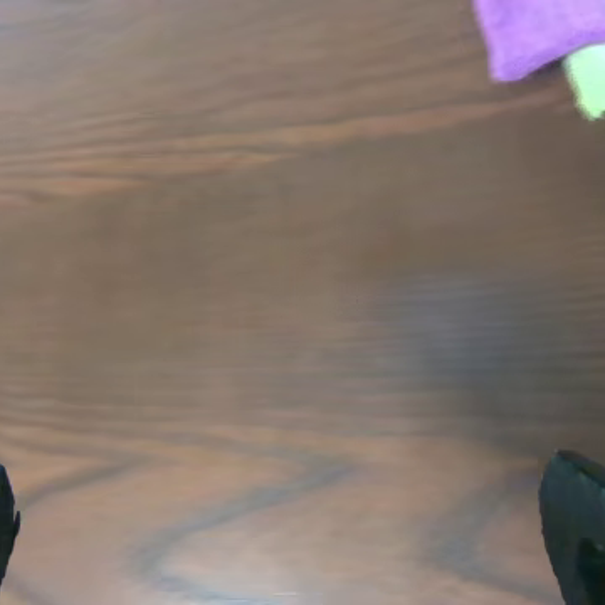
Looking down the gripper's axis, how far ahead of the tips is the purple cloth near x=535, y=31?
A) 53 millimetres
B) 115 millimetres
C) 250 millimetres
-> C
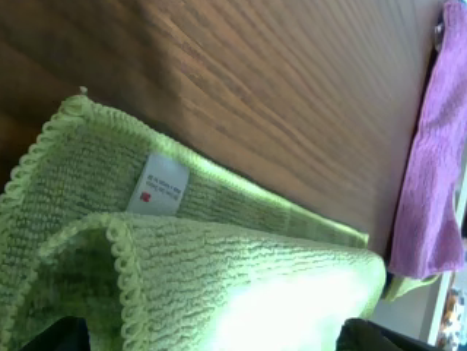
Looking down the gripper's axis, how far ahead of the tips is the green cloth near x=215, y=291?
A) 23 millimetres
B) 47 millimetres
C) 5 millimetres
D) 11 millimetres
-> A
